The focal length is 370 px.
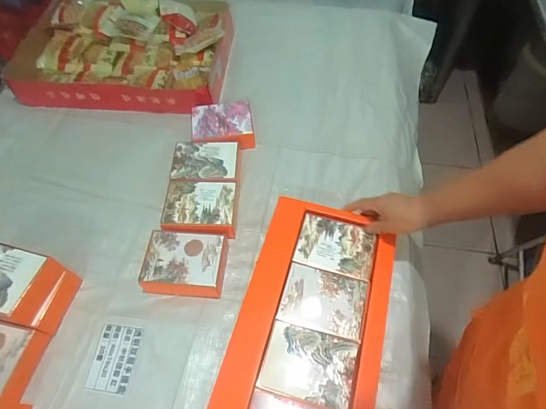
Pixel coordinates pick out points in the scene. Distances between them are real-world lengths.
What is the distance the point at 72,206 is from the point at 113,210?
79 millimetres

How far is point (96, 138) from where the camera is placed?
2.569 ft

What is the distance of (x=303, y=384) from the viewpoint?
0.50 metres

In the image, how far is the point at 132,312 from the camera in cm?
59.8

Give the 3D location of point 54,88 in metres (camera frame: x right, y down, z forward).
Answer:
(-0.461, -0.245, 0.776)

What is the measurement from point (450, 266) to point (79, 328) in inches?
49.03

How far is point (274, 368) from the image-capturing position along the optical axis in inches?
20.09

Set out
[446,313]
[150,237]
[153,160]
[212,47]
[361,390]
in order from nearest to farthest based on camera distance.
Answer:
[361,390]
[150,237]
[153,160]
[212,47]
[446,313]

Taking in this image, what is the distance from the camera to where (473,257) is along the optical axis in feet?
4.41

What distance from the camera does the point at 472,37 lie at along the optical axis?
165.0 cm

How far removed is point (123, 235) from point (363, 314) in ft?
1.46

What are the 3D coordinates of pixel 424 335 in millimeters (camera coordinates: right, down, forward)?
(241, 207, 583)

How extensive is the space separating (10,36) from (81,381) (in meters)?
1.63

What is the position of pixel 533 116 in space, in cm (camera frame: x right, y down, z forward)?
(106.8, -36.0, 150.4)

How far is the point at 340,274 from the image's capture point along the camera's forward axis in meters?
0.59

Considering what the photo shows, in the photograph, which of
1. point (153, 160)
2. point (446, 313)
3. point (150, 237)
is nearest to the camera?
point (150, 237)

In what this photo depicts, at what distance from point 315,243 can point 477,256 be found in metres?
1.00

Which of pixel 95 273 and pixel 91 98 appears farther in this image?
pixel 91 98

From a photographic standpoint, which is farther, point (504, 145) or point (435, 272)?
point (504, 145)

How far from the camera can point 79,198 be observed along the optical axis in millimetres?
717

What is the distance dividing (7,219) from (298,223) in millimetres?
539

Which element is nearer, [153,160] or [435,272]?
[153,160]

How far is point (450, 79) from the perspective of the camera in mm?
1772
